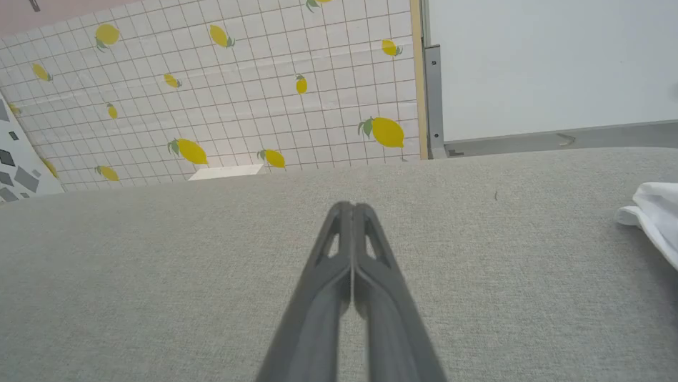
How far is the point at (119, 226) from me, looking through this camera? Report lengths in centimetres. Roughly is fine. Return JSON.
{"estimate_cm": 41}

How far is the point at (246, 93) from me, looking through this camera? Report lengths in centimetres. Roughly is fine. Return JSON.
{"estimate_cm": 95}

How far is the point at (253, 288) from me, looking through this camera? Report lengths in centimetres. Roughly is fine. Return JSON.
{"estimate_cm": 28}

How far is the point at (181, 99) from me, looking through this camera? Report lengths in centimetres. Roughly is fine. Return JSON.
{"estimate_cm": 99}

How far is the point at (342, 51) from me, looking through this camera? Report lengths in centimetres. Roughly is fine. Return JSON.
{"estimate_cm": 85}

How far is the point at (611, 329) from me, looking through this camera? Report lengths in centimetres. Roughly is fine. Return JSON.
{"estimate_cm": 20}

